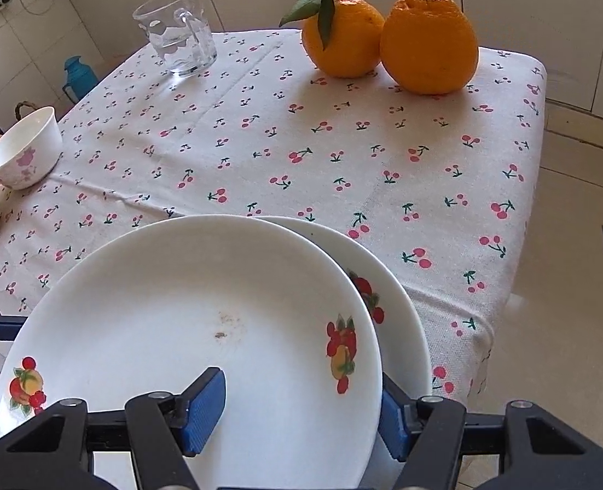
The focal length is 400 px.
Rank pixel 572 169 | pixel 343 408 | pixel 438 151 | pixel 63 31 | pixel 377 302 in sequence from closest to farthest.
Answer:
pixel 343 408
pixel 377 302
pixel 438 151
pixel 572 169
pixel 63 31

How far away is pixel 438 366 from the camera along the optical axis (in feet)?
0.602

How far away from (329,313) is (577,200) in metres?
0.972

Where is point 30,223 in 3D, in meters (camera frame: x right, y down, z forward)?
(-0.277, -0.029, 0.353)

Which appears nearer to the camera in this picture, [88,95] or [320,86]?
[320,86]

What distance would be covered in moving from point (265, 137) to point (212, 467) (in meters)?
0.257

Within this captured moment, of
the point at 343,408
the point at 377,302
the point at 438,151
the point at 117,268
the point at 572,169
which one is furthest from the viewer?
the point at 572,169

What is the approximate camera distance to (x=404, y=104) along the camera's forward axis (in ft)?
1.029

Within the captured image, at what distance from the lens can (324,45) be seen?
12.26 inches

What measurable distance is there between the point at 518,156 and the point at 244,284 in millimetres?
209

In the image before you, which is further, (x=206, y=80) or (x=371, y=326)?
(x=206, y=80)

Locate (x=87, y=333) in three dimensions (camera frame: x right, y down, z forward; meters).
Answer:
(-0.102, 0.040, 0.173)

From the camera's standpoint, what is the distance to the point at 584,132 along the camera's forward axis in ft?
3.013

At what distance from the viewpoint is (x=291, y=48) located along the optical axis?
0.417 meters

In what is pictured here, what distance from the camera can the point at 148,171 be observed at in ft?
1.115

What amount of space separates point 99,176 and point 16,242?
0.113m

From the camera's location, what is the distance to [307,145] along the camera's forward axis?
30.6 cm

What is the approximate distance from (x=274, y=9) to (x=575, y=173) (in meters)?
1.007

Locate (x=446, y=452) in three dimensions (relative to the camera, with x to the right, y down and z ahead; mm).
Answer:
(29, 40, 68)

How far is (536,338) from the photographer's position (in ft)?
2.241

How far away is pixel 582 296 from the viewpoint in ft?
2.301

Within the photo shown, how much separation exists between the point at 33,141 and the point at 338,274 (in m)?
0.379
